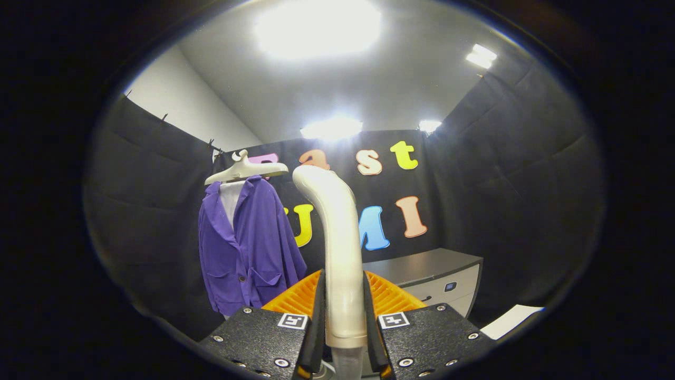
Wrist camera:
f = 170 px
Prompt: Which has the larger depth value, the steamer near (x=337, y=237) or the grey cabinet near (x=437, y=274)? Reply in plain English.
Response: The grey cabinet, by depth.

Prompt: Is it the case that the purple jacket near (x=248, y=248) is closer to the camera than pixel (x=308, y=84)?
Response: Yes

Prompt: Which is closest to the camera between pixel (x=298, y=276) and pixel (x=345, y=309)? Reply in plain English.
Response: The nearer one is pixel (x=345, y=309).

